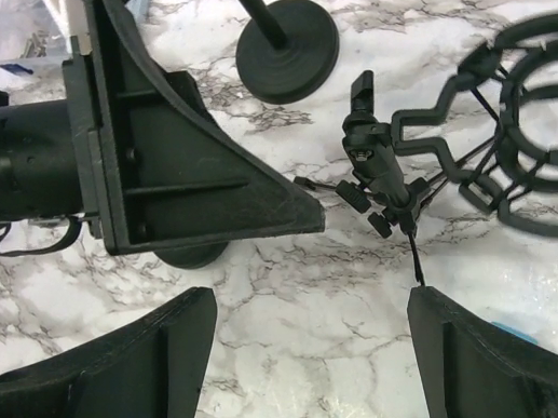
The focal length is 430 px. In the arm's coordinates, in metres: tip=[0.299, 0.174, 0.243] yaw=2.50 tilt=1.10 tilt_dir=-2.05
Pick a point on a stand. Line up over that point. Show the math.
Stand: at (288, 44)
Spot straight below the gripper: (403, 314)
Offset right in the picture ≈ -0.096 m
Offset up in the picture ≈ 0.264 m
Picture right, in the arm's axes = (cos(yaw), sin(yaw)) = (cos(2.50), sin(2.50)) = (-0.801, 0.598)
Picture up, in the arm's axes = (-sin(yaw), cos(yaw)) = (-0.598, -0.801)
Move = offset right × picture right + offset up × picture up = -0.096 × (-0.801, 0.598) + 0.264 × (-0.598, -0.801) = (-0.081, -0.269) m
Goal = tip + move = (0.299, 0.174) + (-0.081, -0.269) = (0.218, -0.095) m
Length of the move = √((-0.081)² + (-0.269)²) = 0.281 m
Lined up before moving (within 0.02 m)? 0.281 ≥ 0.02, so no
